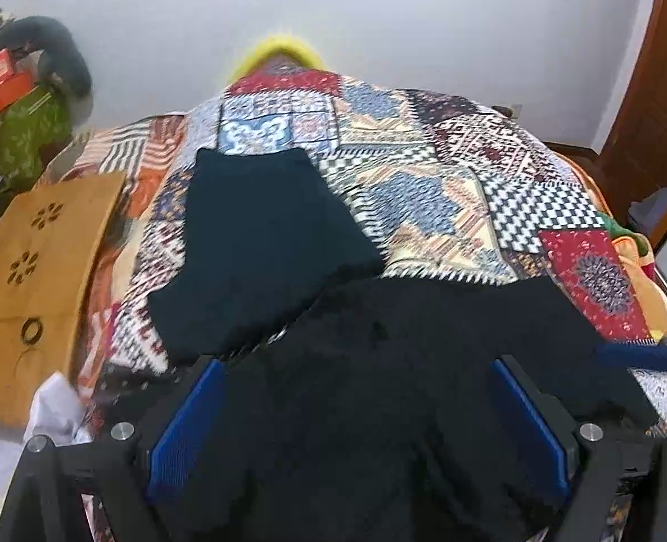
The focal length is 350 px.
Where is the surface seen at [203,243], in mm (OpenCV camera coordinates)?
(-159, -33, 403)

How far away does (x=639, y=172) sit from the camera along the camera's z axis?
1429 millimetres

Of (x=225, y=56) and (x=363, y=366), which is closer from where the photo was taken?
(x=363, y=366)

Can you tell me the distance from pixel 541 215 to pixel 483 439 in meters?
0.404

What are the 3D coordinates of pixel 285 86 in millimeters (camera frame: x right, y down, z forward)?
(-100, -364, 614)

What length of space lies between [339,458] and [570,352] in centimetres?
20.8

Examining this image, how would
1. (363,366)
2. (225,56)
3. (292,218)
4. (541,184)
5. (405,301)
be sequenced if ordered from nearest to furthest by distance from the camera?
(363,366), (405,301), (292,218), (541,184), (225,56)

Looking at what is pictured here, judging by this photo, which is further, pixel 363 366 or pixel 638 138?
pixel 638 138

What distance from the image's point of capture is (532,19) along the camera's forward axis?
3.745 ft

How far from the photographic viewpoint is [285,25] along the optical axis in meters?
1.099

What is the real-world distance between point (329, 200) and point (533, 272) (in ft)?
0.915

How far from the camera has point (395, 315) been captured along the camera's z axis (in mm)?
266

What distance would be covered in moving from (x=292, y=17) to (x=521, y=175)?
3.673 ft

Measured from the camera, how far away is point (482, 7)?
43.52 inches

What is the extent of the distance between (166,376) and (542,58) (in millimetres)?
2026

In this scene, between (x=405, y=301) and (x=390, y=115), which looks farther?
(x=390, y=115)

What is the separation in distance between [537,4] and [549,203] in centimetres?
146.9

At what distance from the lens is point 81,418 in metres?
0.300

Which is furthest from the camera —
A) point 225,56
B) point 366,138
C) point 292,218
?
point 225,56

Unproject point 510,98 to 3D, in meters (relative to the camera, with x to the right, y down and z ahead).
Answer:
(0.933, -0.926, 1.507)

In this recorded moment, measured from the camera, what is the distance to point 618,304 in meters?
0.367

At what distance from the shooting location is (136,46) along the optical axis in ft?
3.267

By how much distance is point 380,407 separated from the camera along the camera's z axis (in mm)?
215
